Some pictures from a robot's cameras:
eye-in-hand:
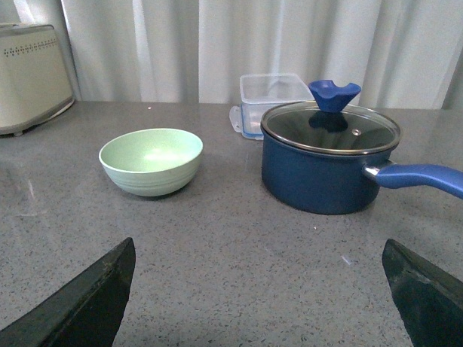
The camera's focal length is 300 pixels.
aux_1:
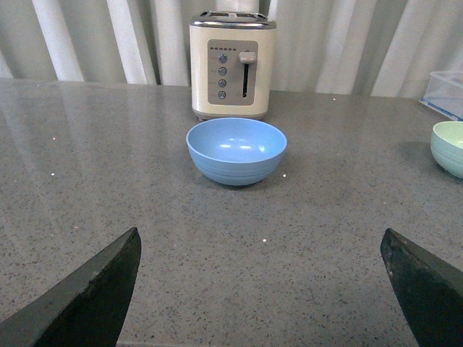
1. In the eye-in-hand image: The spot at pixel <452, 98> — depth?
73.8 centimeters
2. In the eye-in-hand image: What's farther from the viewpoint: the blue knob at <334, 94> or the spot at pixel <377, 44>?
the spot at pixel <377, 44>
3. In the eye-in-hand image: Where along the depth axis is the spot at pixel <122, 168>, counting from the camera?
41.1 centimeters
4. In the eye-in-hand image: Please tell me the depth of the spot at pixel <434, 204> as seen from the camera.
38.3 centimeters
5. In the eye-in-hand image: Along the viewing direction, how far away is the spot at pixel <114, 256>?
8.5 centimeters
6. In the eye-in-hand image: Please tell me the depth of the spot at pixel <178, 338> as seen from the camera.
22.8 centimeters
